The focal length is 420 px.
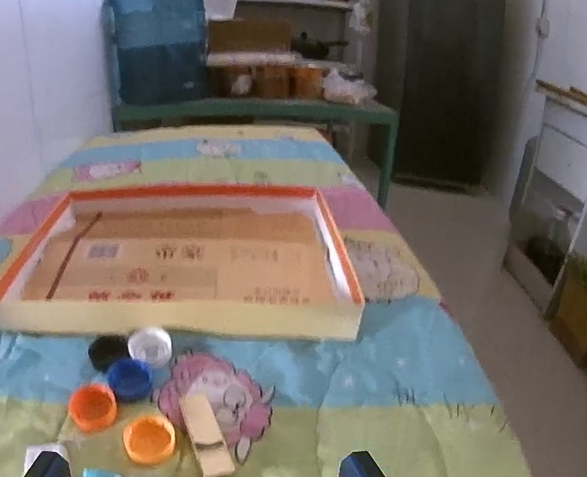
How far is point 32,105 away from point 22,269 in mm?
393

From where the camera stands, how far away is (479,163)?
2.294 meters

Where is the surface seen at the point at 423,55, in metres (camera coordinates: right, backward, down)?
(0.689, -1.964, -0.963)

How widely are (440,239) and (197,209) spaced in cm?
145.0

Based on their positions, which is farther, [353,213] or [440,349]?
[353,213]

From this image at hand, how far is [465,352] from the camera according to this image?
322mm

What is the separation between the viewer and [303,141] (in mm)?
835

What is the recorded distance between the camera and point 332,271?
0.400 metres

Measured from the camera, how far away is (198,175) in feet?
1.994

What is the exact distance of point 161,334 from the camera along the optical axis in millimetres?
283

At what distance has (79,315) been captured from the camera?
279mm

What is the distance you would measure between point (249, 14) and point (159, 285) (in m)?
2.228

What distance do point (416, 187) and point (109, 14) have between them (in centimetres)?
175.1

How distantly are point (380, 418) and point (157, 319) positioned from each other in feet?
0.563

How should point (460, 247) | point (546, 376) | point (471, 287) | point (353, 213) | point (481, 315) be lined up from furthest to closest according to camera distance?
point (460, 247) > point (471, 287) > point (481, 315) > point (546, 376) > point (353, 213)

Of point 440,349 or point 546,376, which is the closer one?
point 440,349

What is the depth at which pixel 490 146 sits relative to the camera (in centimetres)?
225.2

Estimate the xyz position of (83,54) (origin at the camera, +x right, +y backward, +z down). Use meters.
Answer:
(-0.445, -0.828, -0.456)

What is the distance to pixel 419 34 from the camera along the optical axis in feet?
6.266

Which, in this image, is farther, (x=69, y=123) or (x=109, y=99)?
(x=109, y=99)

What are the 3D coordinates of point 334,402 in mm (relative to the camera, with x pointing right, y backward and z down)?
(29, -261, 105)

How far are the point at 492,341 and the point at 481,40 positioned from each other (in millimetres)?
1634

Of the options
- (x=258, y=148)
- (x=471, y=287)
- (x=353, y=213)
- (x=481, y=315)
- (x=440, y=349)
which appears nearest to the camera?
(x=440, y=349)
